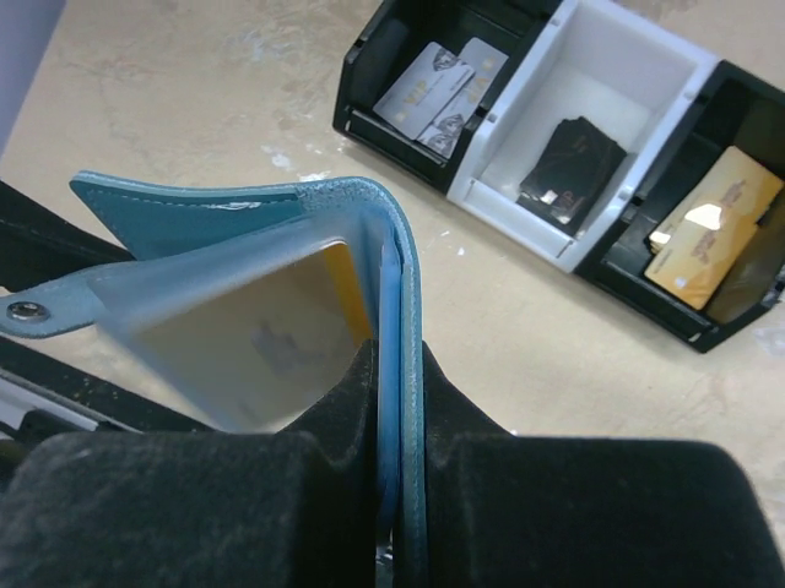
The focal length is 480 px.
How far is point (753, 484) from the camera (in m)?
0.39
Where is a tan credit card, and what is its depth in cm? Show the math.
Position in the image: (737, 190)
Opposite edges: (688, 210), (743, 247)
Size in pixels = √((743 - 688)² + (247 - 210)²) = 66 px
Real size ≈ 5.4 cm
Depth = focal length × real size / size in pixels = 480 × 5.4 / 66 = 39.3 cm
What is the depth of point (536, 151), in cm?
43.1
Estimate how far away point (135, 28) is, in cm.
48.9
